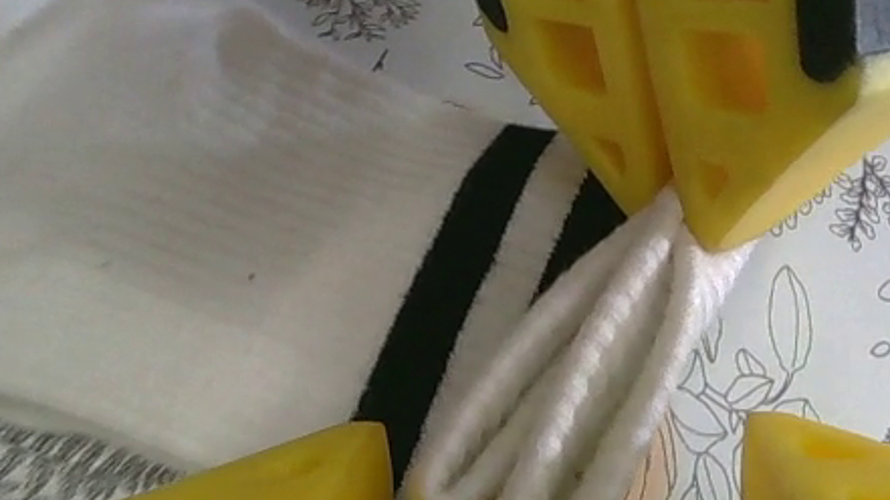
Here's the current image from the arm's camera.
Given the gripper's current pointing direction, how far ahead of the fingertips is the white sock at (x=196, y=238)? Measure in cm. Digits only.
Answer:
4.1
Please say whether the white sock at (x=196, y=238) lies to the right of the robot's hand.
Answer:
No.
